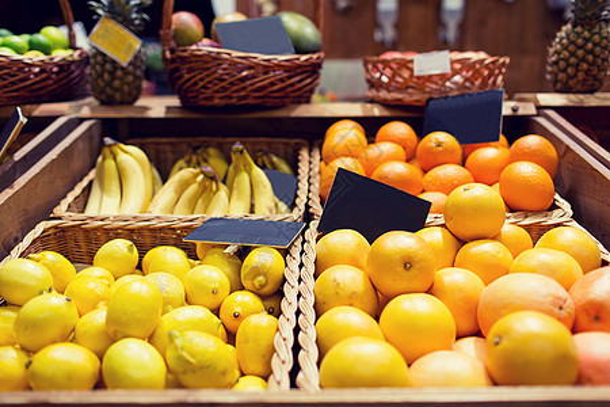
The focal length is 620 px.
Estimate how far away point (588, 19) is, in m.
1.189
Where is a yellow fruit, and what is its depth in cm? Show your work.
Position in the image: (530, 350)
Edge pixels: (485, 341), (578, 361)
Apparent size = sqrt((578 - 485)**2 + (361 - 341)**2) = 95 px
True size ~ 9.4 cm
Depth = focal length * true size / apparent size = 620 * 9.4 / 95 = 61.3 cm
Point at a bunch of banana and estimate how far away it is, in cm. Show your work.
Position in the image: (121, 181)
Edge pixels: (107, 213), (136, 147)
Apparent size = sqrt((136 - 107)**2 + (213 - 147)**2) = 72 px
True size ~ 13.1 cm
Depth = focal length * true size / apparent size = 620 * 13.1 / 72 = 112.8 cm
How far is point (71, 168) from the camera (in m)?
1.126
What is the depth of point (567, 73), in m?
1.219
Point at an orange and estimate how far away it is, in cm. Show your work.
Position in the image: (523, 299)
Edge pixels: (479, 300), (571, 299)
Apparent size = sqrt((571 - 479)**2 + (300 - 299)**2) = 92 px
True size ~ 10.4 cm
Depth = focal length * true size / apparent size = 620 * 10.4 / 92 = 70.1 cm
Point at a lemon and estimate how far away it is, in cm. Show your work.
Position in the image: (201, 360)
Edge pixels: (168, 346), (237, 377)
Apparent size = sqrt((237 - 168)**2 + (377 - 346)**2) = 76 px
True size ~ 8.1 cm
Depth = focal length * true size / apparent size = 620 * 8.1 / 76 = 66.1 cm
